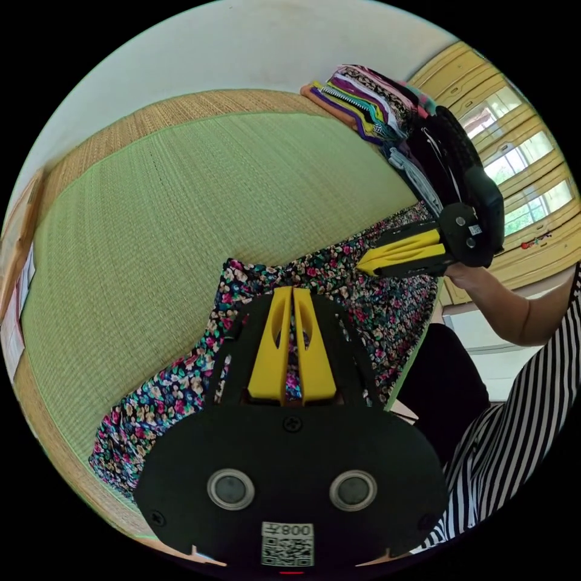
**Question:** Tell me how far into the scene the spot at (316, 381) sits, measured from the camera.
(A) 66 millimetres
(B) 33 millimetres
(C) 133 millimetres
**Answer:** (A) 66 millimetres

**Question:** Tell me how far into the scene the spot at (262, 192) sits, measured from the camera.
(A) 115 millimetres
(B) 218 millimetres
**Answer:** (B) 218 millimetres

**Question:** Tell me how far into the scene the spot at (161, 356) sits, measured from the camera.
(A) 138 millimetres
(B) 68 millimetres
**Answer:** (A) 138 millimetres

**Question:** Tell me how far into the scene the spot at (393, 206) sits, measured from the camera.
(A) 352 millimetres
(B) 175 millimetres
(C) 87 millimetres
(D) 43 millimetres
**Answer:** (A) 352 millimetres

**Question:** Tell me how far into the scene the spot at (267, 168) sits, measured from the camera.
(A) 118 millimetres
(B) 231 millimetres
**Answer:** (B) 231 millimetres

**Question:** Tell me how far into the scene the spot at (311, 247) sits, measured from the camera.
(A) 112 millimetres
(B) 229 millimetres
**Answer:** (B) 229 millimetres

